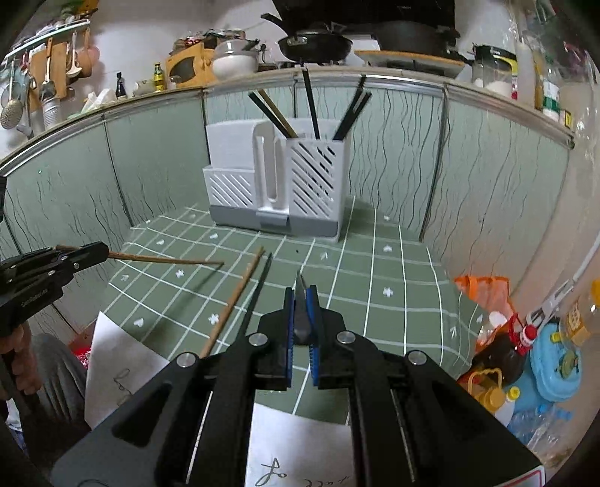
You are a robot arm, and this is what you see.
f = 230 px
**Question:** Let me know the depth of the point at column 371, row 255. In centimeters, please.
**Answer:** 34.4 centimetres

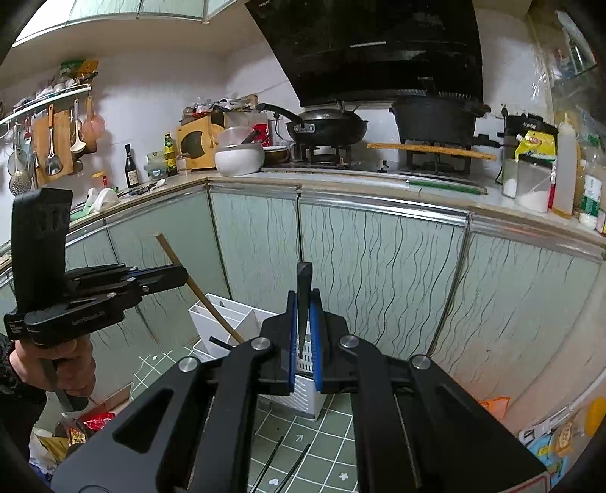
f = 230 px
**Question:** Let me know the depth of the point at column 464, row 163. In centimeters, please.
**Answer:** 59.4 centimetres

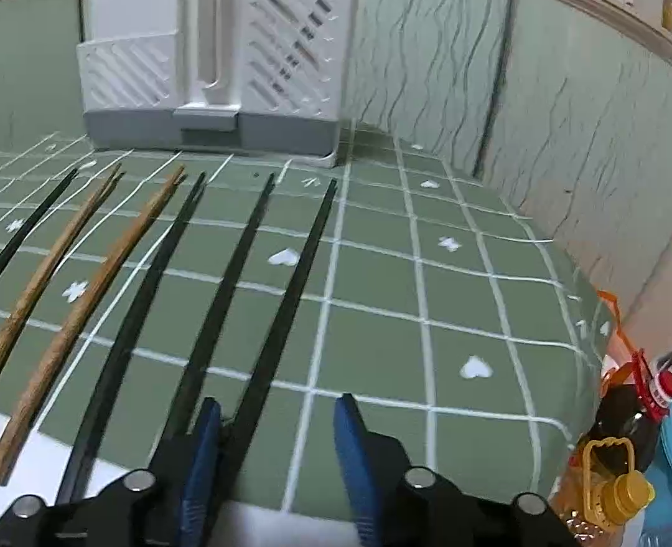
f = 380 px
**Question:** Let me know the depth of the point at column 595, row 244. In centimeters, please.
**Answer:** 59.9 centimetres

